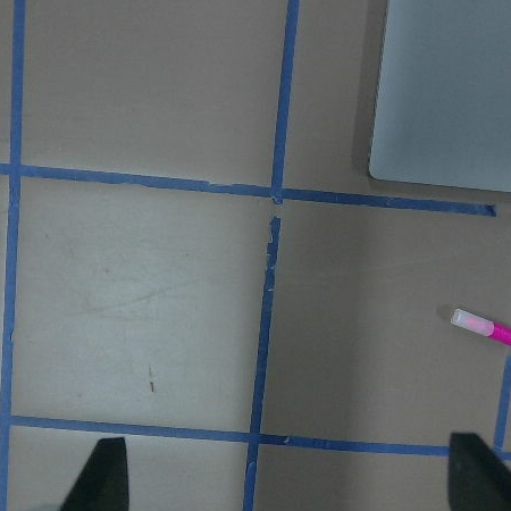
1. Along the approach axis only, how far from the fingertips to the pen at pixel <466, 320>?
~13.1 in
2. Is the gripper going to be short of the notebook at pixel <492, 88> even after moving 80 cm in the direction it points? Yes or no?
No
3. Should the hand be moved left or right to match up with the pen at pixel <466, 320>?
Right
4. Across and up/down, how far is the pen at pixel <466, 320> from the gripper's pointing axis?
7.8 in to the right, 1.5 in down
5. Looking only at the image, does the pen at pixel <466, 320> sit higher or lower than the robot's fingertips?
Higher
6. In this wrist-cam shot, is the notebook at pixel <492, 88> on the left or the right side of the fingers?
Right
